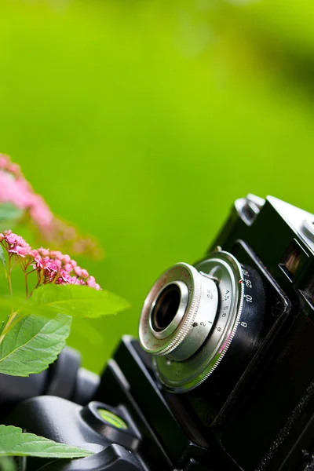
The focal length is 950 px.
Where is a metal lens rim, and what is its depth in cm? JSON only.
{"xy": [223, 344], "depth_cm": 31.0}
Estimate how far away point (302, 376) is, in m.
0.296
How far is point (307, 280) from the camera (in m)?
0.309
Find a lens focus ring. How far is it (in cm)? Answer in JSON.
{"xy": [178, 312], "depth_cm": 31.4}
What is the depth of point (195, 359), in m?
0.321
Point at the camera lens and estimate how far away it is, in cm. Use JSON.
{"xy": [200, 318], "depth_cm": 31.3}
